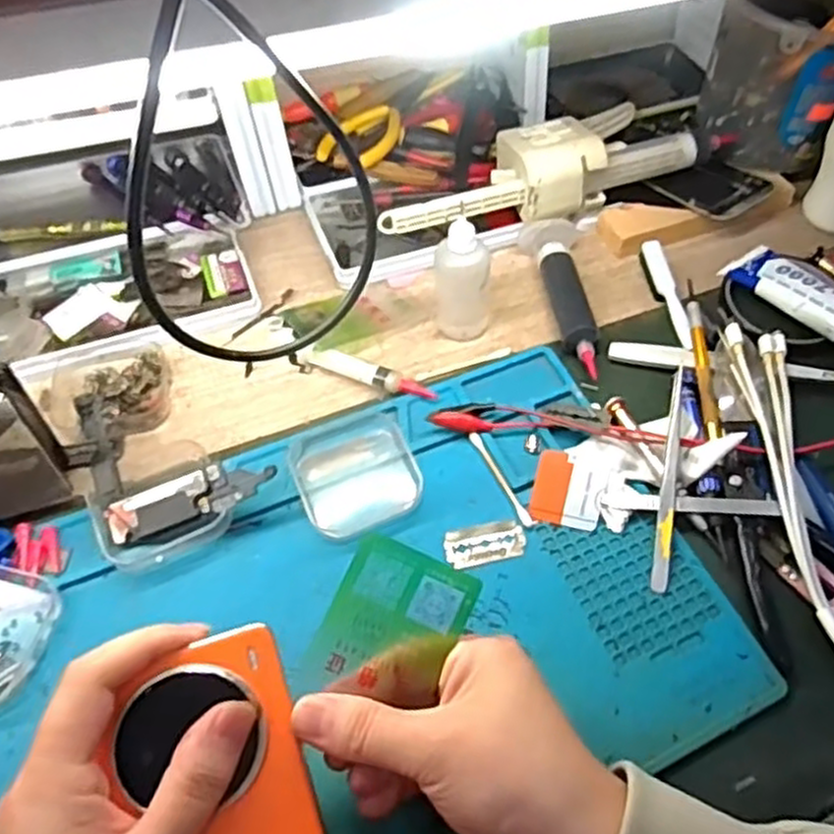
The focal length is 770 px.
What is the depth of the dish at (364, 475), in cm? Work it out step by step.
Endpoints: (300, 499), (410, 451)
Real size ~ 6.8 cm
Size in pixels = sqrt((410 - 300)**2 + (499 - 451)**2) = 120 px
Depth = focal length * real size / size in pixels = 770 * 6.8 / 120 = 43.6 cm
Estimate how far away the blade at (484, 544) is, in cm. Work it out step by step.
Endpoints: (444, 553), (525, 535)
Real size ~ 4.5 cm
Size in pixels = sqrt((525 - 444)**2 + (553 - 535)**2) = 83 px
Depth = focal length * real size / size in pixels = 770 * 4.5 / 83 = 41.7 cm
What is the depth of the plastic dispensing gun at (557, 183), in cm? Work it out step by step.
Endpoints: (378, 217), (698, 147)
Real size ~ 23.7 cm
Size in pixels = sqrt((698 - 378)**2 + (217 - 147)**2) = 328 px
Depth = focal length * real size / size in pixels = 770 * 23.7 / 328 = 55.6 cm
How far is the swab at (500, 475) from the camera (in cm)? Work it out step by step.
Endpoints: (472, 433), (530, 526)
Real size ~ 6.3 cm
Size in pixels = sqrt((530 - 472)**2 + (526 - 433)**2) = 110 px
Depth = focal length * real size / size in pixels = 770 * 6.3 / 110 = 44.1 cm
